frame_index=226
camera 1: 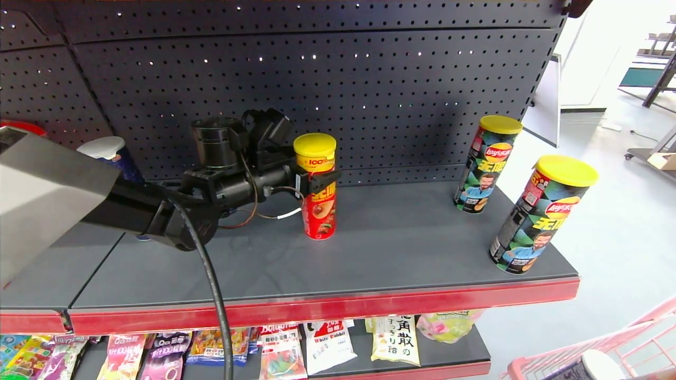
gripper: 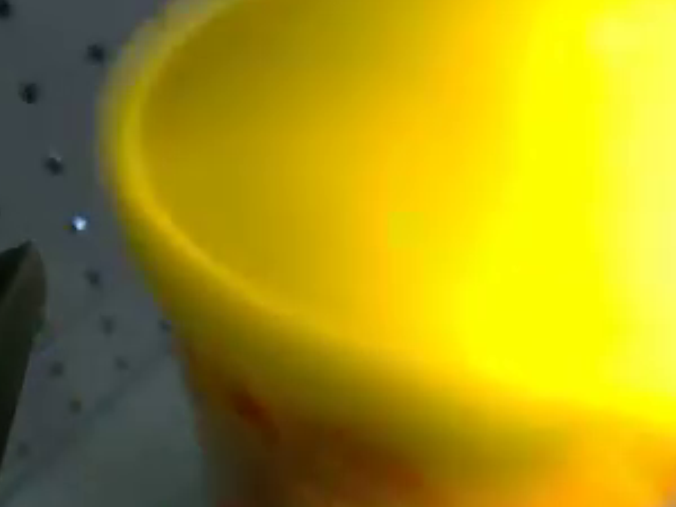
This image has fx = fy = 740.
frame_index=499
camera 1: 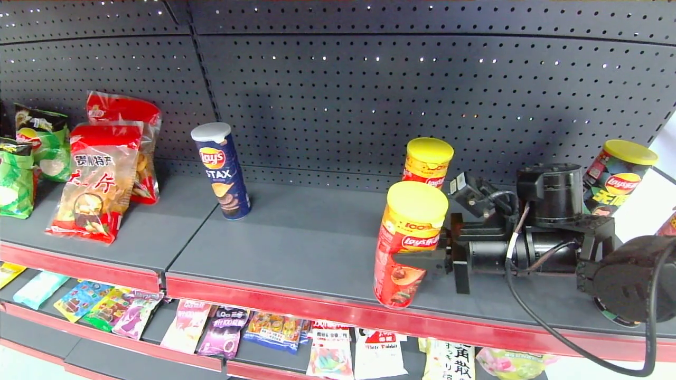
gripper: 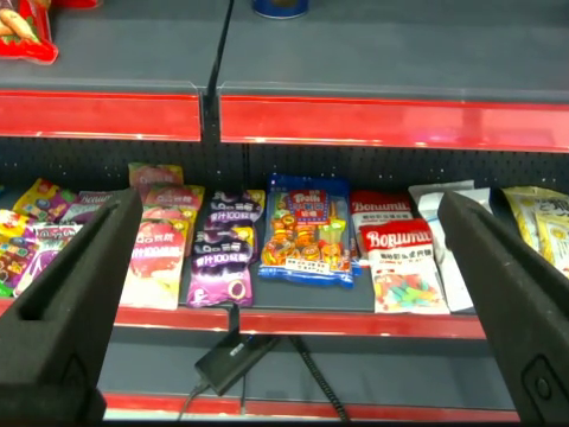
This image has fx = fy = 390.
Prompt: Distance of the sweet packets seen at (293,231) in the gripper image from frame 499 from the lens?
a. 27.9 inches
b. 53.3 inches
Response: a

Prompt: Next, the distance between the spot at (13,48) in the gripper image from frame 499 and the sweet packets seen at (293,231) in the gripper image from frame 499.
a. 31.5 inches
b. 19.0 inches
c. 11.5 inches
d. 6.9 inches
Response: b

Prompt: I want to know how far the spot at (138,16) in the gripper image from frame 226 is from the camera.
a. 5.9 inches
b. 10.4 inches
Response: b

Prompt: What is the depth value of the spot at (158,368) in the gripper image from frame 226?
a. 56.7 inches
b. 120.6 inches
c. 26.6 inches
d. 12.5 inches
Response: d

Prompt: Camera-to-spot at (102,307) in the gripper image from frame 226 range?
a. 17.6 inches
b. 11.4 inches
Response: b

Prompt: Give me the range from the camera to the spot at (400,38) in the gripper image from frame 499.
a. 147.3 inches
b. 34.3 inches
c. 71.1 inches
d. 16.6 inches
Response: d

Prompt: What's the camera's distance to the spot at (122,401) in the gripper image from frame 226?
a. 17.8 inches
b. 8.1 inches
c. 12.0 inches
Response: c

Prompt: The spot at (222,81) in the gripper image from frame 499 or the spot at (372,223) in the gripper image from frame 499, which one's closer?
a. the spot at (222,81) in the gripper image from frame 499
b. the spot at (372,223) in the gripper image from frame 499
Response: a

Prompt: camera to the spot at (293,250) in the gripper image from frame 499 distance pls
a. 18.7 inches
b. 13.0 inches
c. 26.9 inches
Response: c

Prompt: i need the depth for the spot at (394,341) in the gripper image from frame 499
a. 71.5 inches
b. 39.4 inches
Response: b

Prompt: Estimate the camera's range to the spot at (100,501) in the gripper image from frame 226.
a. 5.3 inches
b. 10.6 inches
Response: b

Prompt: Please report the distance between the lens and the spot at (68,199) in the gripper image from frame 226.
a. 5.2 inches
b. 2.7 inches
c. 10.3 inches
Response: c

